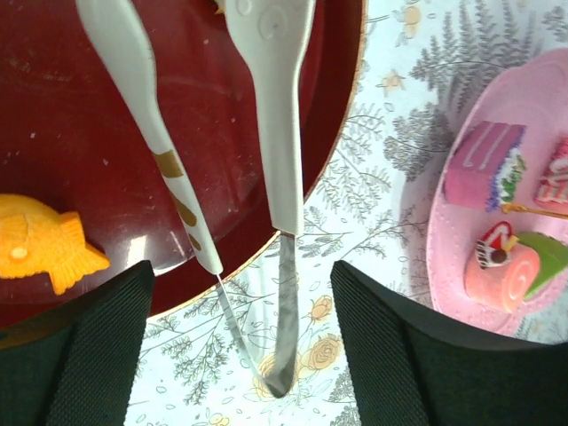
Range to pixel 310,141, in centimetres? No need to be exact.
23 cm
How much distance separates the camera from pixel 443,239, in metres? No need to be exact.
0.33 m
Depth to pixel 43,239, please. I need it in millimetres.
154 mm
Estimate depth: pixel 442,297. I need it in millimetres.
336 mm
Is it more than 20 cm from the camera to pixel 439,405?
No
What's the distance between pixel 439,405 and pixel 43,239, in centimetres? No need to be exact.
16 cm
